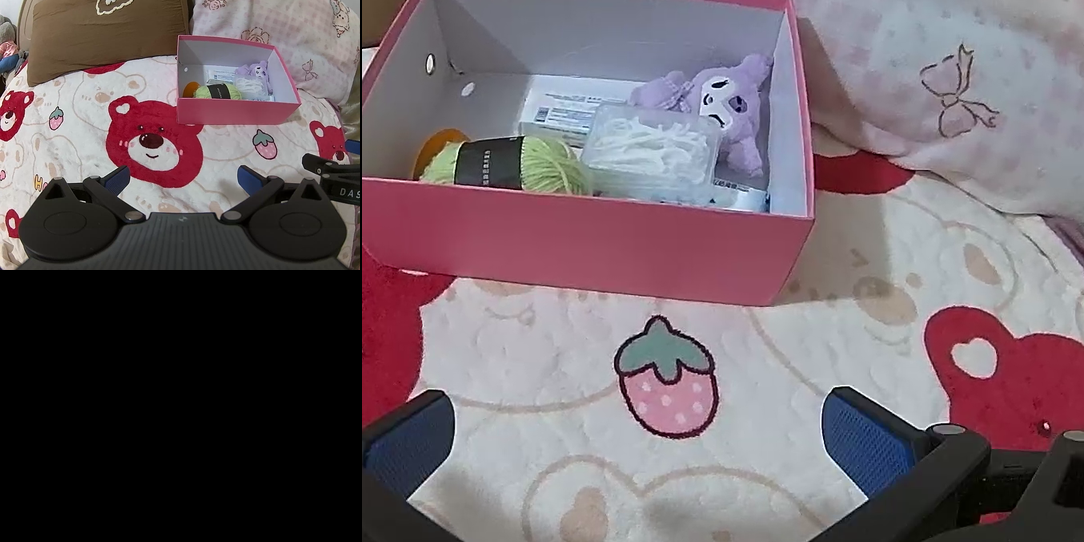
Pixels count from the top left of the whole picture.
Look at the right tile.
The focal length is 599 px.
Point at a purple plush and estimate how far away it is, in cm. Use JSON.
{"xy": [724, 95], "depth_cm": 44.1}
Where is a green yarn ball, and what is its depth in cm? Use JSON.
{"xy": [512, 163], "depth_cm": 36.2}
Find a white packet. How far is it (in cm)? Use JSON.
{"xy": [564, 101], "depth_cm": 46.1}
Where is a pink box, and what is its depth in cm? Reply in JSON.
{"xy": [576, 237], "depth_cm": 34.5}
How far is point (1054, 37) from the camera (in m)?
0.35
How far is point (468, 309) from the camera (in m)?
0.40
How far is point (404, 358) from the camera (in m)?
0.37
